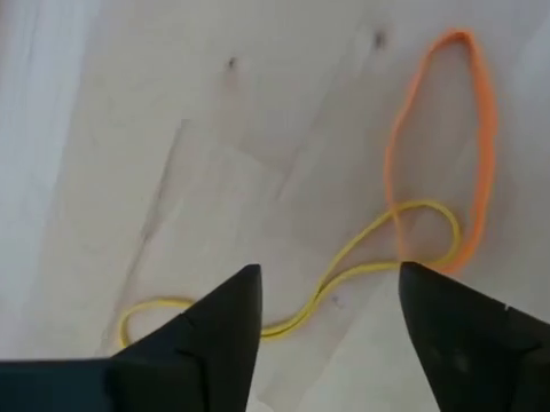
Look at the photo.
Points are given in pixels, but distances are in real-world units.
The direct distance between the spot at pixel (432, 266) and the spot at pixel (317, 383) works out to 7 centimetres.
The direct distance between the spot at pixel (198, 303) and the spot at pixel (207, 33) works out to 10 centimetres.
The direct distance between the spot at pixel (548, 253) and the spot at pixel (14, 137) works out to 21 centimetres.
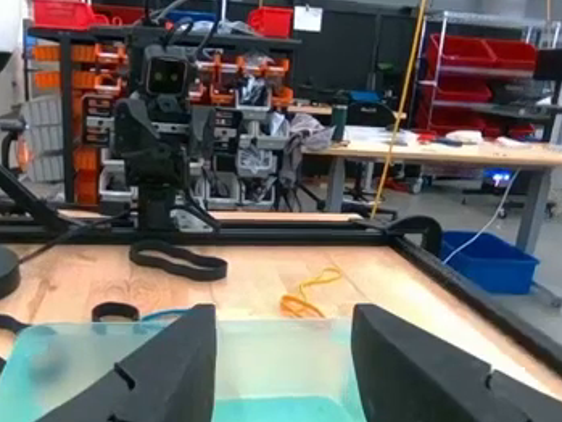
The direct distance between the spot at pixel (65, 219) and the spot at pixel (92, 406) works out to 70 centimetres.
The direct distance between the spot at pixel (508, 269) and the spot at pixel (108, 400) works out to 296 centimetres.
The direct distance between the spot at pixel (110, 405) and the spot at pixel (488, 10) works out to 596 centimetres.
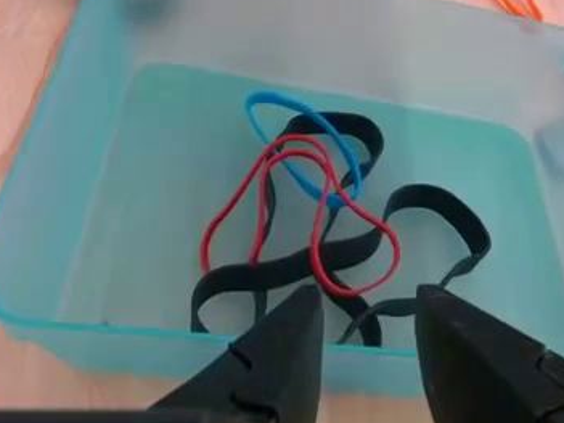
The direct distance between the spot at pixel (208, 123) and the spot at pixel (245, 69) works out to 4 centimetres.
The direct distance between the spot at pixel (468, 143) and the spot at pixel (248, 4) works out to 15 centimetres.
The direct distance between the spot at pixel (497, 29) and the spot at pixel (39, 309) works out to 25 centimetres.
